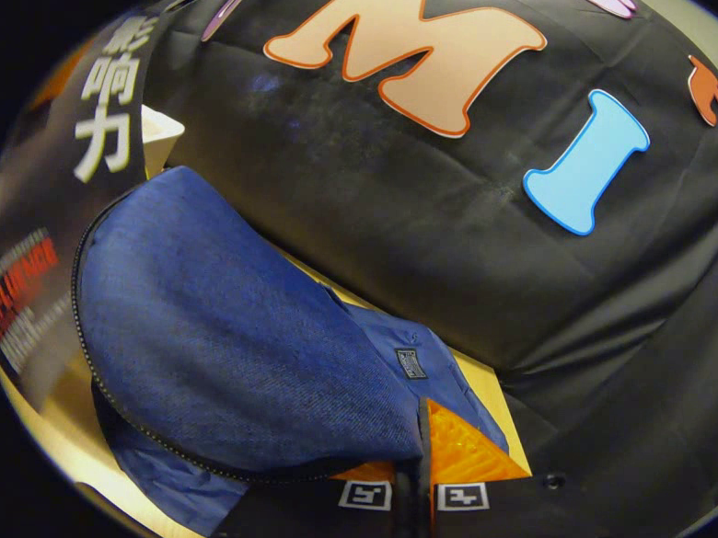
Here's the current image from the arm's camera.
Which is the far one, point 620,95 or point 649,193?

point 649,193

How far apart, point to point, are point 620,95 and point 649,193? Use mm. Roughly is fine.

224 mm

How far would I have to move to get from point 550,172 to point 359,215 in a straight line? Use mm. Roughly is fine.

305 mm

